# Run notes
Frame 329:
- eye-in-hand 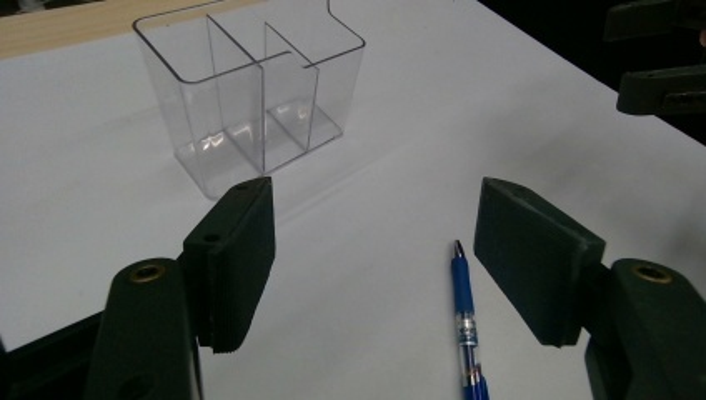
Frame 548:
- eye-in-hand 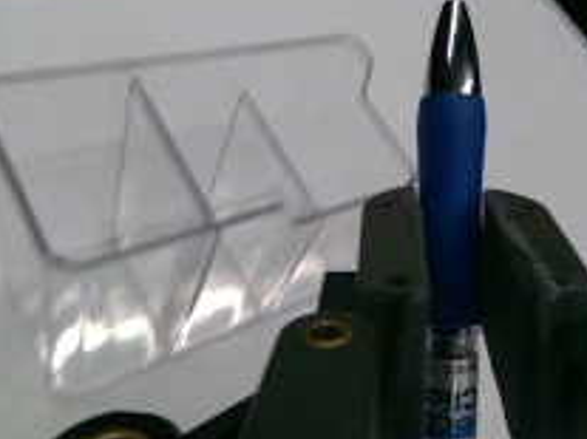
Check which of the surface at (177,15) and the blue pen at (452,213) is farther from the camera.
The surface at (177,15)

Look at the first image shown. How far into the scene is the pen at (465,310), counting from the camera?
232 millimeters

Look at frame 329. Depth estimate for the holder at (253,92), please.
203 millimeters

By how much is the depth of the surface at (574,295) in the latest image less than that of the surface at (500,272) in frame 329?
27 millimeters

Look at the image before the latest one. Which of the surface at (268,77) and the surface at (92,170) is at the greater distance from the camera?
The surface at (92,170)

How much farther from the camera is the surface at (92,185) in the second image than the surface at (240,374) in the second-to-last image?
40 millimeters

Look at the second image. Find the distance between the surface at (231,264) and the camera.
202 millimeters

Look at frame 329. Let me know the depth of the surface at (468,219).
285 millimeters

